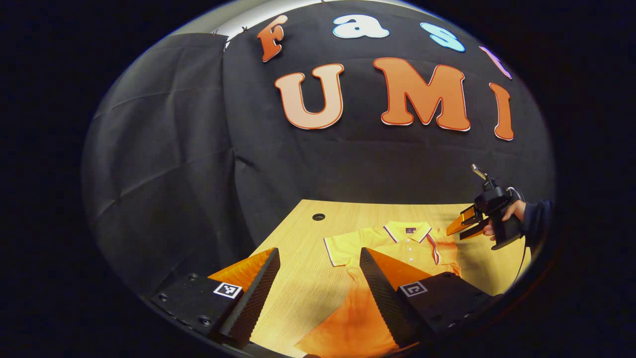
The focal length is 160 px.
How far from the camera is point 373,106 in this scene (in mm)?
511

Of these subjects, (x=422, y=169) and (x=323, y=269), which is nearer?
(x=323, y=269)

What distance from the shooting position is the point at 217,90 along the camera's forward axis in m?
0.556

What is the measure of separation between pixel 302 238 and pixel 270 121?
603 mm

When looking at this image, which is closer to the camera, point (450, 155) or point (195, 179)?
point (450, 155)

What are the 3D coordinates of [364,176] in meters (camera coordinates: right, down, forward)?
(0.201, -0.026, 0.663)

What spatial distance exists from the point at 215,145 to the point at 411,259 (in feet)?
2.981

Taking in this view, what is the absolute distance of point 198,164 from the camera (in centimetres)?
53.8

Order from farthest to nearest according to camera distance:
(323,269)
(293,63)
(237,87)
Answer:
(237,87), (293,63), (323,269)

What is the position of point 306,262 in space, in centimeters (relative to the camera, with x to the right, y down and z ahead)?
(-3.5, 27.9, 42.8)

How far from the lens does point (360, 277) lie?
1.109ft

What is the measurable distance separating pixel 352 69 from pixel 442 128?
1.421 ft

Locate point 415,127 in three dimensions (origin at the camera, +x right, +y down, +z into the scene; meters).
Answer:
(0.367, -0.233, 0.485)

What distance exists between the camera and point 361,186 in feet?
2.261

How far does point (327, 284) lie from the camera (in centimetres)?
33.9

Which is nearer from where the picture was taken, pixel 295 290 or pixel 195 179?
pixel 295 290

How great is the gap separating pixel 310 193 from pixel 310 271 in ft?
1.569

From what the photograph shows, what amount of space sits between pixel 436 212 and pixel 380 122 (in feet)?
1.588

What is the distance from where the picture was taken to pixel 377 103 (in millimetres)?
499

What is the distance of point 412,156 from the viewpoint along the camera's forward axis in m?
0.545

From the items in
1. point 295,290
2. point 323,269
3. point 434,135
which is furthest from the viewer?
point 434,135

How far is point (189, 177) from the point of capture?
0.504m

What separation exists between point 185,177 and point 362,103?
0.785m
